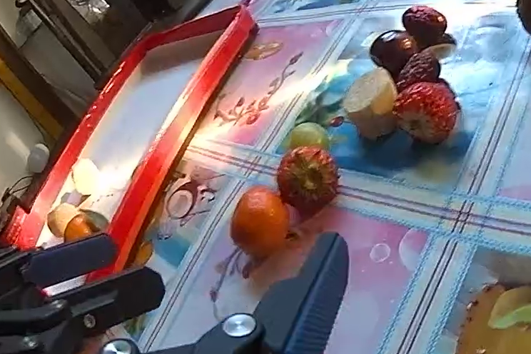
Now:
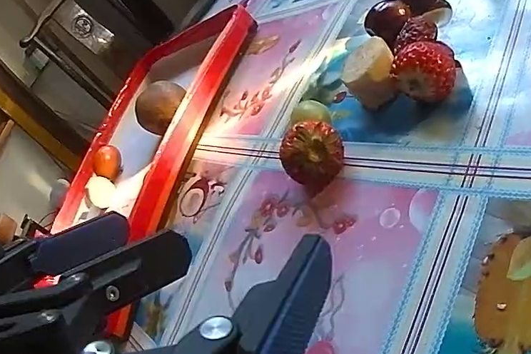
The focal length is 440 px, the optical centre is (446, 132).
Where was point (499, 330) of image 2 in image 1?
out of view
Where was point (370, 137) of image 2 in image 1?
[365, 168]
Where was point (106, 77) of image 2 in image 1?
[98, 49]
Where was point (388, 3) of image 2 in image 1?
[396, 34]
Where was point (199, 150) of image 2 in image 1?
[190, 151]
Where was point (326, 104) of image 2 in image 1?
[324, 127]
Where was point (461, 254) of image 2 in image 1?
[447, 296]
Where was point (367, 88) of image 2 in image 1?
[368, 119]
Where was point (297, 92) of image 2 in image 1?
[295, 108]
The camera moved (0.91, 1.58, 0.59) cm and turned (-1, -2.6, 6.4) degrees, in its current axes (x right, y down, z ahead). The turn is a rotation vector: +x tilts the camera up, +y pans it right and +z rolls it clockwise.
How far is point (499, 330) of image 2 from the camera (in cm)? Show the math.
Match in image 1: out of view, so can't triangulate
Depth ≈ 13.3 cm
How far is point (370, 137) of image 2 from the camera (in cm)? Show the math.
Match in image 1: (365, 168)
Lens distortion: small
Corrected for the turn = (365, 168) rotated by (1, 2.6, -6.4) degrees = (390, 168)
Parallax in y = 168 − 137 = 31 px
Pixels from centre = 168 − 132 = 36 px
Depth = (focal length × move down − pixels from centre × move ahead) / parallax = (440 × 1.58 − 36 × 0.59) / 31 = (695.2 − 21.24) / 31 = 673.96 / 31 = 21.7 cm
